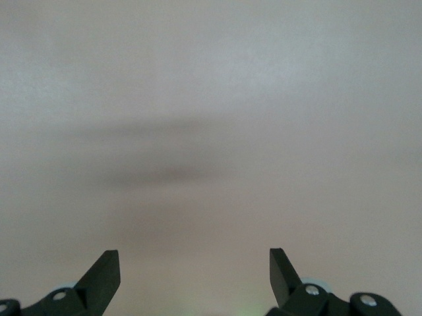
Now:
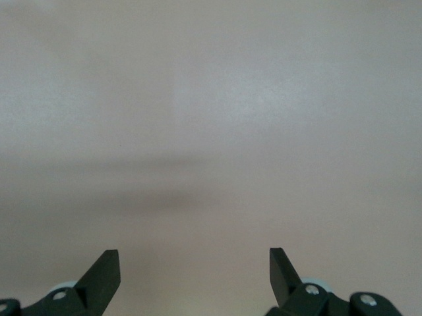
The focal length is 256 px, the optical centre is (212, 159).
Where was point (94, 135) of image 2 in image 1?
[72, 130]
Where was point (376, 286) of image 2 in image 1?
[375, 277]
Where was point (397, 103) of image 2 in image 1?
[407, 84]
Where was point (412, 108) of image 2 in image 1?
out of view
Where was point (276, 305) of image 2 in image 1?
on the gripper
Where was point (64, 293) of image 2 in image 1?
on the gripper
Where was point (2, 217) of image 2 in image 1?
out of view
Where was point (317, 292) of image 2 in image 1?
on the gripper
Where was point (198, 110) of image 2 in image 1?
[182, 100]
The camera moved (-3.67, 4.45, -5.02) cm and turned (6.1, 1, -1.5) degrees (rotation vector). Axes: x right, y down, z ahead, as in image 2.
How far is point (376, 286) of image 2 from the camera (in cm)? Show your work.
In image 1: (375, 277)
Lens distortion: small
Corrected for the turn = (375, 277) rotated by (-6.1, -1, 1.5) degrees = (374, 315)
Parallax in y = 315 - 286 = 29 px
Pixels from centre = 315 - 159 = 156 px
Depth = (focal length × move down - pixels from centre × move ahead) / parallax = (256 × 4.45 - 156 × (-5.02)) / 29 = (1139.2 - (-783.12)) / 29 = 1922.32 / 29 = 66.3 cm
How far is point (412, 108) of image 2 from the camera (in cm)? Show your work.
In image 1: out of view, so can't triangulate
Depth by eye ≈ 59.1 cm
